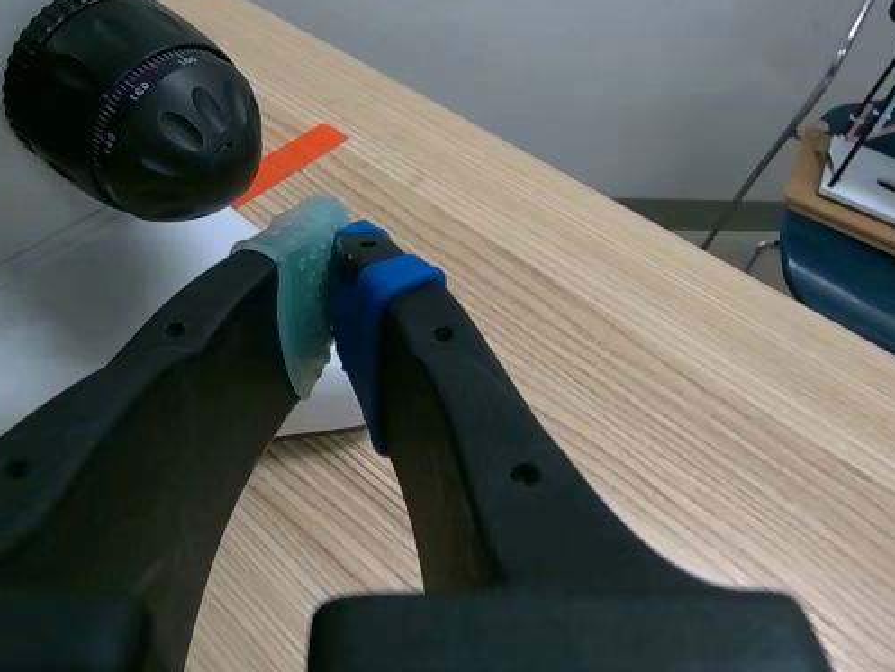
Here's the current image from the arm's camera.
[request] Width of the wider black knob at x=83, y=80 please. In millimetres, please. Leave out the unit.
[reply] 70
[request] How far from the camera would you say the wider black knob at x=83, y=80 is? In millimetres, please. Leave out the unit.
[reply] 177
